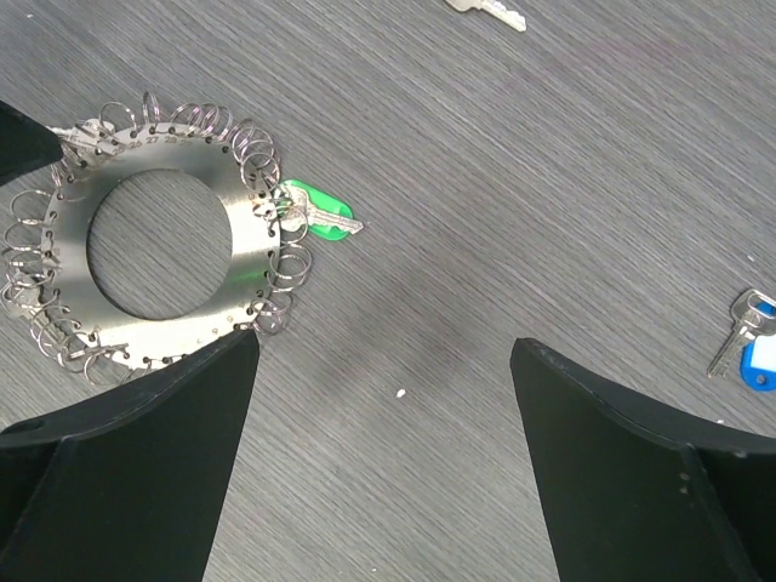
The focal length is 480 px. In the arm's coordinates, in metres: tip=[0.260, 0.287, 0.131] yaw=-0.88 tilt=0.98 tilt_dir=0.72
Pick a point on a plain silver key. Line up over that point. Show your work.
Plain silver key: at (753, 324)
Going straight down, the gripper lands at: (394, 344)
Offset right in the picture ≈ 0.194 m
Offset up in the picture ≈ 0.012 m
Picture right, in the arm's axes = (cos(yaw), sin(yaw)) = (cos(-0.88), sin(-0.88)) = (0.637, -0.771)
Picture up, in the arm's axes = (-sin(yaw), cos(yaw)) = (0.771, 0.637)
Move = offset right × picture right + offset up × picture up = 0.194 × (0.637, -0.771) + 0.012 × (0.771, 0.637) = (0.133, -0.142) m
New position = tip + move = (0.260, 0.287) + (0.133, -0.142) = (0.393, 0.145) m
Length of the move = √(0.133² + (-0.142)²) = 0.195 m
Lined up before the move (within 0.02 m)? 0.195 ≥ 0.02, so no
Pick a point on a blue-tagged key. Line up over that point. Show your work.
Blue-tagged key: at (753, 366)
Going straight down, the gripper lands at: (394, 344)
Offset right in the picture ≈ 0.194 m
Offset up in the picture ≈ -0.011 m
Picture right, in the arm's axes = (cos(yaw), sin(yaw)) = (cos(-0.88), sin(-0.88)) = (0.637, -0.771)
Picture up, in the arm's axes = (-sin(yaw), cos(yaw)) = (0.771, 0.637)
Move = offset right × picture right + offset up × picture up = 0.194 × (0.637, -0.771) + (-0.011) × (0.771, 0.637) = (0.115, -0.157) m
New position = tip + move = (0.260, 0.287) + (0.115, -0.157) = (0.375, 0.130) m
Length of the move = √(0.115² + (-0.157)²) = 0.195 m
Lined up before the move (within 0.02 m)? 0.195 ≥ 0.02, so no
